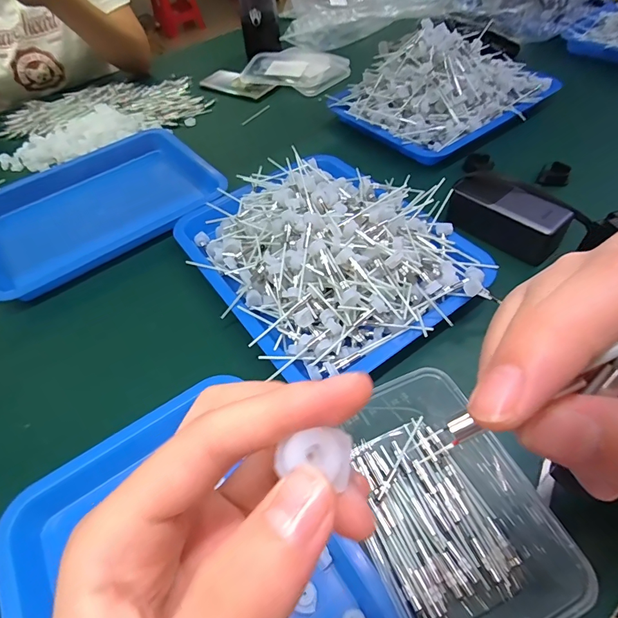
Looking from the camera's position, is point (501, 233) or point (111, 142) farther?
point (111, 142)

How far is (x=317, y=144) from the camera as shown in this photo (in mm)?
699

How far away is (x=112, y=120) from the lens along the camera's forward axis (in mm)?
732

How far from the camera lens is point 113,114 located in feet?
2.436

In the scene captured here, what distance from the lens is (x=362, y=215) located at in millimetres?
412

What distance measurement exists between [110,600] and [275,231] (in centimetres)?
37.1

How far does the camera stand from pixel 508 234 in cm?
46.4

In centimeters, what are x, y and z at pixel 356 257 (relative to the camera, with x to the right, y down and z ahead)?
(4.7, -5.1, 38.9)

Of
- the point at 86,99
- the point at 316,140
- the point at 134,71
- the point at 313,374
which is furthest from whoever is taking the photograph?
the point at 134,71

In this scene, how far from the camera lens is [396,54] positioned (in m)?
0.627

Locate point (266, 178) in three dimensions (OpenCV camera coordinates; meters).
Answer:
(-0.061, -0.186, 0.565)

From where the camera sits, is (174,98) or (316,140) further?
(174,98)

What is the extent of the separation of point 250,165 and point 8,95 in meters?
0.634

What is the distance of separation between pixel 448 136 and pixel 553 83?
22.5cm

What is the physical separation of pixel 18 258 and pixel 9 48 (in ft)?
1.676

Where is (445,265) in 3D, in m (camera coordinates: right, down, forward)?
(0.146, -0.046, 0.422)

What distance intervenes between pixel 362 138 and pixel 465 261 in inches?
13.91

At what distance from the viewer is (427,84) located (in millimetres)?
593

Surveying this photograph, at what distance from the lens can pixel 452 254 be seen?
17.47 inches

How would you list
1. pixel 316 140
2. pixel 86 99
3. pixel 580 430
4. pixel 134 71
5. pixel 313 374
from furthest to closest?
1. pixel 134 71
2. pixel 86 99
3. pixel 316 140
4. pixel 313 374
5. pixel 580 430

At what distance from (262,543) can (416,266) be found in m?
0.362

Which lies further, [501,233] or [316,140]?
[316,140]

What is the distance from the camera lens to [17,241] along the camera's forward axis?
0.646m
